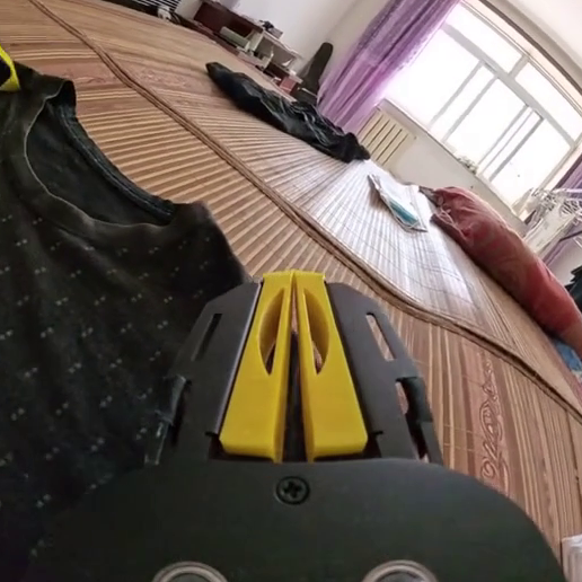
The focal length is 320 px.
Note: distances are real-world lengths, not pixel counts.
the spot at pixel (422, 151) to the spot at pixel (53, 28) straight line: 394 cm
the spot at pixel (188, 143) to the spot at pixel (484, 56) straight line: 430 cm
the spot at pixel (150, 369) to the spot at pixel (433, 35) straight line: 426 cm
the spot at pixel (150, 369) distance from lens: 16 cm
the spot at pixel (484, 56) compared to the spot at pixel (188, 143), nearer: the spot at pixel (188, 143)
